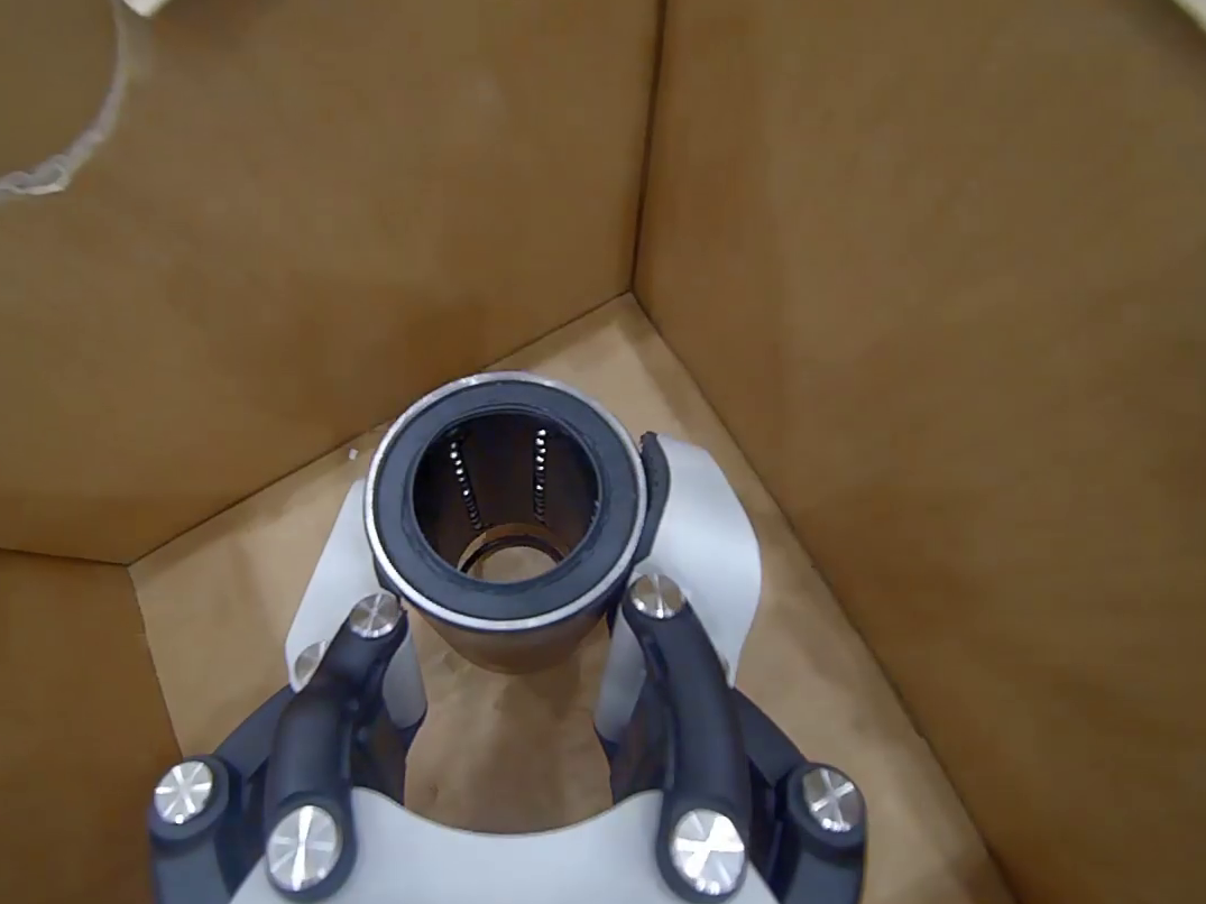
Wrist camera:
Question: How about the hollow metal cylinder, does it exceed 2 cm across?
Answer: yes

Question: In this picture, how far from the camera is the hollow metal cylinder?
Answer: Around 12.4 cm.

